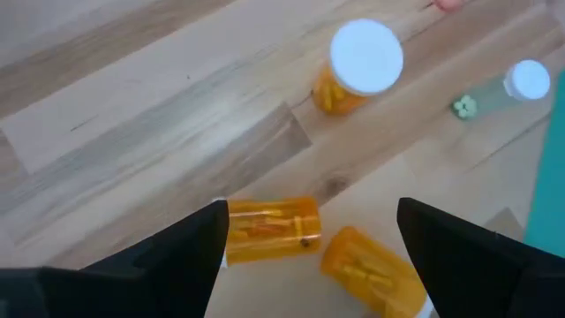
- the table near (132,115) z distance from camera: 22 cm
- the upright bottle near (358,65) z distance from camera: 17 cm
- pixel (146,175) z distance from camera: 21 cm
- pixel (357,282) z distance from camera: 19 cm
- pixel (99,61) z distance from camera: 22 cm
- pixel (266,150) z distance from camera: 22 cm
